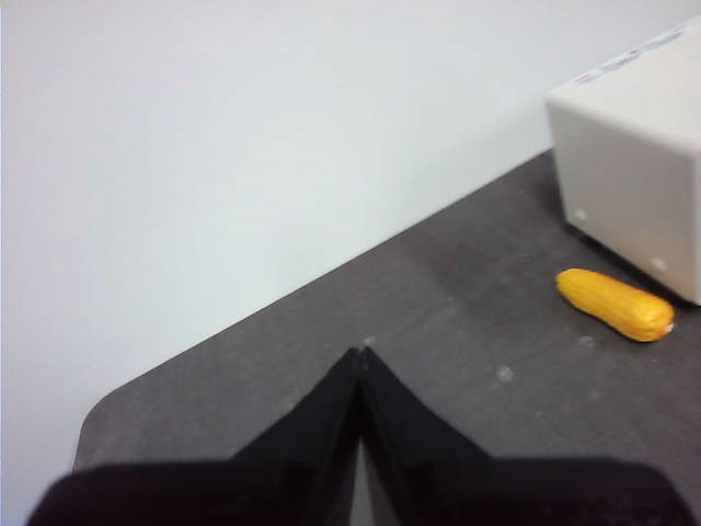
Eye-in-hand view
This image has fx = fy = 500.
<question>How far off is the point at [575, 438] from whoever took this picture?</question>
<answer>Seen from the camera, the point at [575, 438] lies at a depth of 44.8 cm.</answer>
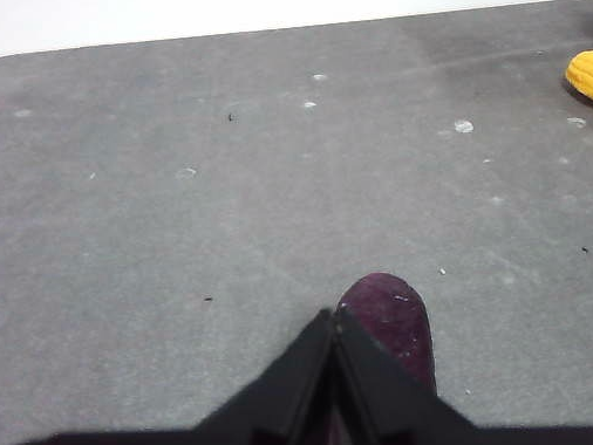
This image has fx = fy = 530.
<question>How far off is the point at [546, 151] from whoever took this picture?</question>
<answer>Seen from the camera, the point at [546, 151] lies at a depth of 39.3 cm.</answer>
